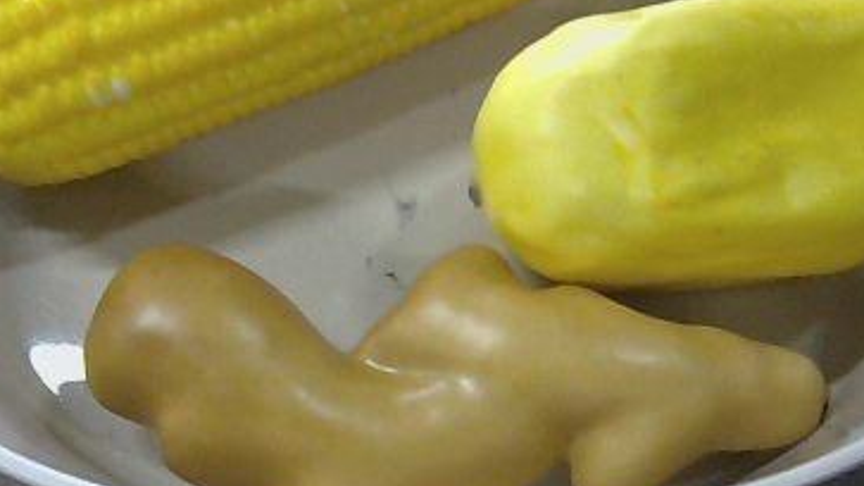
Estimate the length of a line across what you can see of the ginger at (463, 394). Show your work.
Actual span: about 12.5 cm
Edge pixels: (96, 394), (824, 394)
Apparent span = 824 - 96 = 728 px
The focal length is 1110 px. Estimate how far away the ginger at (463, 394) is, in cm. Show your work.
Distance from the camera = focal length * actual span / apparent span = 1110 * 12.5 / 728 = 19.1 cm
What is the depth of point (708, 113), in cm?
18.4
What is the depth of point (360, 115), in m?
0.24
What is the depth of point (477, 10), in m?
0.23
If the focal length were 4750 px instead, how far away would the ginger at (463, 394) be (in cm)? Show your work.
Distance from the camera = focal length * actual span / apparent span = 4750 * 12.5 / 728 = 81.6 cm
